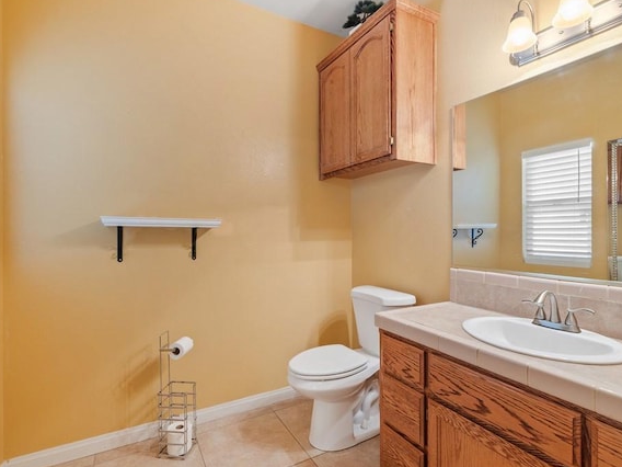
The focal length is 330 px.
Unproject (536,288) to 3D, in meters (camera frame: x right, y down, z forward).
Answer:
(0.95, 0.23, 1.42)

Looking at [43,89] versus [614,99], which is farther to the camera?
[43,89]

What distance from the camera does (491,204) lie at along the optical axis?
5.25 feet

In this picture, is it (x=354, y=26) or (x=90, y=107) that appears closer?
(x=90, y=107)

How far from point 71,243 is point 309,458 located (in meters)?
1.66

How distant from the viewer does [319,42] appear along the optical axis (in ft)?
7.80

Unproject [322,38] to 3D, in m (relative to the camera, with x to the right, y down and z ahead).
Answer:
(0.08, -1.42, 2.39)

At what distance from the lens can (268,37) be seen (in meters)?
2.18

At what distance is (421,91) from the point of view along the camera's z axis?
179cm

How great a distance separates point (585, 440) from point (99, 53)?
2518 millimetres

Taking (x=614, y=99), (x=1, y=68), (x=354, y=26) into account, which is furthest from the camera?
(x=354, y=26)

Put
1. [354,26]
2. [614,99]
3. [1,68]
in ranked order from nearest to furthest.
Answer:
1. [614,99]
2. [1,68]
3. [354,26]

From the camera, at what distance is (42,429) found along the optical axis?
1615mm

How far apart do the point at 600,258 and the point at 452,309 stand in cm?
59

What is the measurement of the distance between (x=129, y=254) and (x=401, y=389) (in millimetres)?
1538

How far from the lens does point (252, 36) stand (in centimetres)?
213

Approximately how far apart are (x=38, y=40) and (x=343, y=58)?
1.64 meters

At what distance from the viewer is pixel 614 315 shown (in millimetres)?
1201

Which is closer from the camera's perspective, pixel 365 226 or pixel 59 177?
pixel 59 177

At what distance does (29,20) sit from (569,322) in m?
2.74

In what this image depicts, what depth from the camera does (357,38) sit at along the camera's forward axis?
6.36 feet

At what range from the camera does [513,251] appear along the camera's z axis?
1.51 metres

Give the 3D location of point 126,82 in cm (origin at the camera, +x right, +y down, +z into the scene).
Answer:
(-103, -84, 178)
